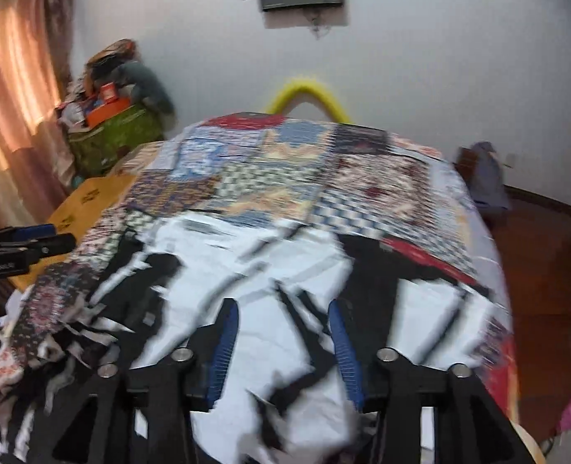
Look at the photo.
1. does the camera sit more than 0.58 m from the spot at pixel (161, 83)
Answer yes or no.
yes
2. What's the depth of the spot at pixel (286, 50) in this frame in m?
around 1.091 m
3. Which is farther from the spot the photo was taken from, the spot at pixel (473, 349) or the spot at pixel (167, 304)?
the spot at pixel (167, 304)
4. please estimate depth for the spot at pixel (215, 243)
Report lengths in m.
around 0.311 m
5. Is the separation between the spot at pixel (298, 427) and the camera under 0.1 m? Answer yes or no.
no
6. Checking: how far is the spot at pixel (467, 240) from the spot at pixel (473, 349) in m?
around 0.250 m
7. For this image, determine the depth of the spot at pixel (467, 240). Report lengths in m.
around 0.355 m
